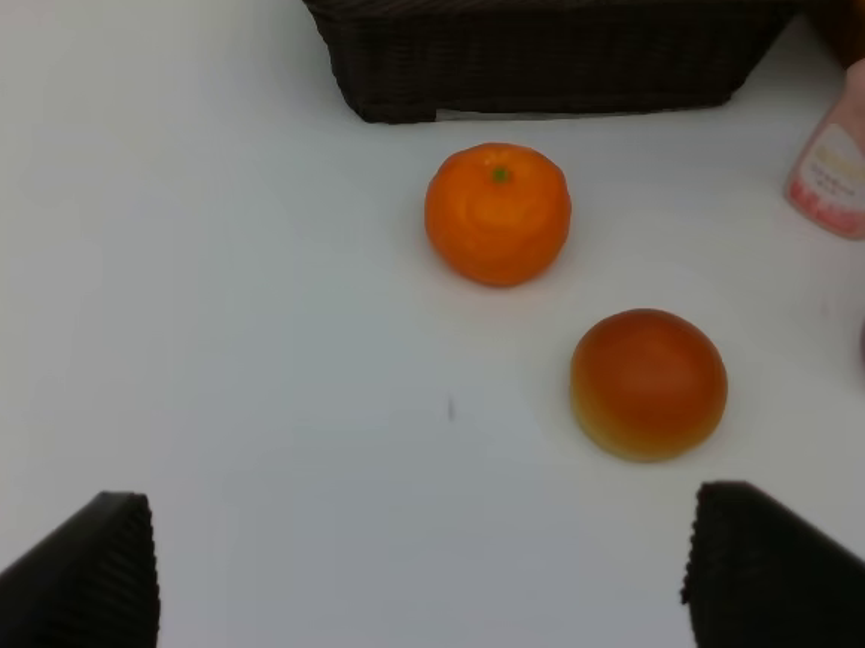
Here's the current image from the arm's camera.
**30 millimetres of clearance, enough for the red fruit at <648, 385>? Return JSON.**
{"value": false}

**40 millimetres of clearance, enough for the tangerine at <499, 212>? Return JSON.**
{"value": false}

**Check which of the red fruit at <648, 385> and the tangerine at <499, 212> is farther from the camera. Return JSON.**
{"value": "tangerine"}

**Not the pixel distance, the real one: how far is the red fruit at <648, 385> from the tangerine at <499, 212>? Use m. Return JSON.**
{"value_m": 0.106}

